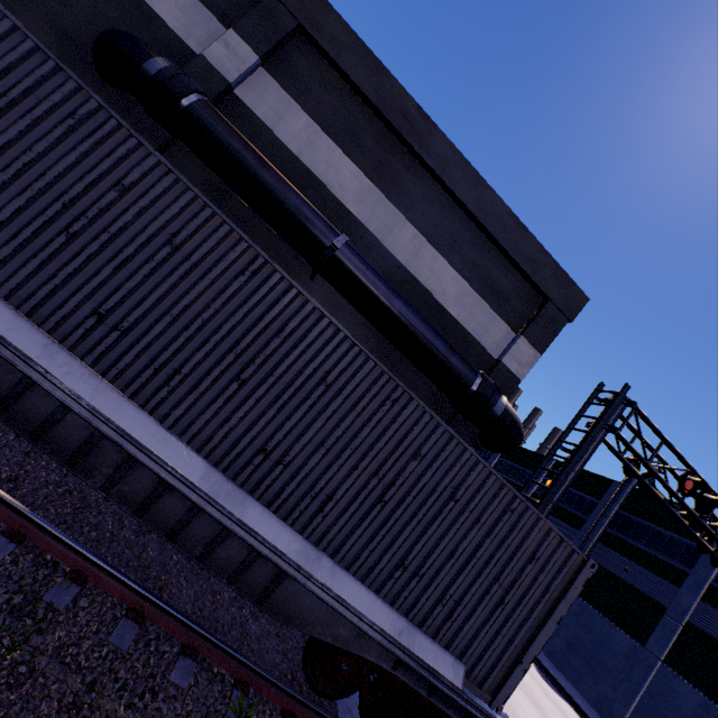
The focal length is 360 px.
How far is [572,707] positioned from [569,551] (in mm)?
22705

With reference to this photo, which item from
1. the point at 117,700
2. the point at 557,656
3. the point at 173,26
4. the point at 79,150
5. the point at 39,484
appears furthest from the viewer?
the point at 557,656

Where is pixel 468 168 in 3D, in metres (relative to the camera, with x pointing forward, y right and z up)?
(10.18, 3.10, 5.39)

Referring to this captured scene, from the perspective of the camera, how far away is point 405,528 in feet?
16.4

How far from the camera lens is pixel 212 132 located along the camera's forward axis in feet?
24.6

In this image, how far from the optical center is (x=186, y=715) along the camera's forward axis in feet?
12.1

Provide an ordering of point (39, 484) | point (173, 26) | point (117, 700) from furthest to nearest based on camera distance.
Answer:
point (173, 26) → point (39, 484) → point (117, 700)

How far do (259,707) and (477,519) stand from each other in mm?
3585

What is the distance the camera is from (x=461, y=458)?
5195 millimetres

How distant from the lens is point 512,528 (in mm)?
5395

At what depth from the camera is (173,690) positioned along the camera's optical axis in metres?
3.79

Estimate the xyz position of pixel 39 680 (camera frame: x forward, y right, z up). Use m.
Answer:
(3.04, -2.70, -2.72)

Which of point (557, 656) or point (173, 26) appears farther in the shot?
point (557, 656)

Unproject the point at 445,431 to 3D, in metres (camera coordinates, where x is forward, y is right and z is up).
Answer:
(5.18, 1.25, -1.04)

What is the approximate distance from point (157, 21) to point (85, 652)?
40.3ft

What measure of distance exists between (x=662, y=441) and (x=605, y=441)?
4.52 ft

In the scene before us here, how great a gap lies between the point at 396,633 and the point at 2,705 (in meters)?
3.97

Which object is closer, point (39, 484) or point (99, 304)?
point (99, 304)

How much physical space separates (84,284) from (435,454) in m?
4.91

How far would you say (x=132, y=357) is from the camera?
424 centimetres

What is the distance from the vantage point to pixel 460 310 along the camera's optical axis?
1041cm

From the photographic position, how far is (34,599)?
10.4ft
